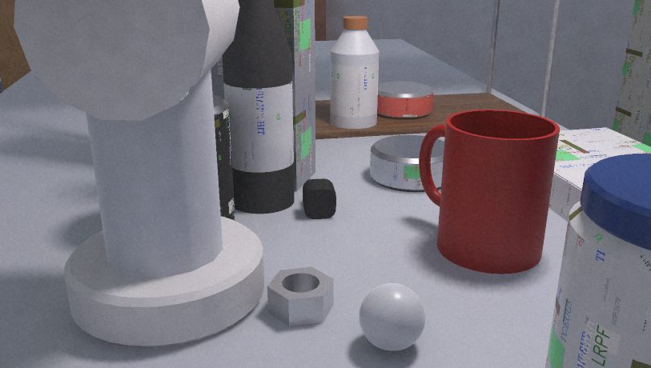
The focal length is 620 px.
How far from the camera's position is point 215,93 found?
1.969ft

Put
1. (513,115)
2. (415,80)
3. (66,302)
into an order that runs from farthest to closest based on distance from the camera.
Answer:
(415,80), (513,115), (66,302)

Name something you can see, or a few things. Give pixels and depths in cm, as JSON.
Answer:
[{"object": "nut", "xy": [303, 302], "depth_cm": 39.5}, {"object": "bottle", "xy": [354, 77], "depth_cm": 76.3}, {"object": "charger", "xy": [319, 198], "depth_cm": 54.4}, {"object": "can", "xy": [403, 162], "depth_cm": 59.8}]

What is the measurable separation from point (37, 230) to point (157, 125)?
0.242 m

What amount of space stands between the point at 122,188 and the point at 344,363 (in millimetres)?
166

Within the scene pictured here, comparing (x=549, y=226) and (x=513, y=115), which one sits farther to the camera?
(x=549, y=226)

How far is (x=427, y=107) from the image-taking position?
32.72 inches

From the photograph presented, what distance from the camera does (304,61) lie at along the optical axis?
0.590 metres

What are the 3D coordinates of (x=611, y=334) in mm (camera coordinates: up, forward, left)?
(-56, 232, -107)

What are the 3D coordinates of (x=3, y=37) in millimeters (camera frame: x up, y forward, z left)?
(304, 1291, 666)

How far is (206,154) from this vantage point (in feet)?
1.259

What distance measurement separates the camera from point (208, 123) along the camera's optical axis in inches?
15.05

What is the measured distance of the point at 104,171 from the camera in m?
0.371

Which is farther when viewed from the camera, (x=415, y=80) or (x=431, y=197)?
(x=415, y=80)

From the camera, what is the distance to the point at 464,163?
44.6cm

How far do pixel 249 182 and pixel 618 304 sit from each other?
372mm

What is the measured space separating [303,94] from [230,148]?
11.9 centimetres

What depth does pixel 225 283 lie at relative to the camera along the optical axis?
15.17 inches
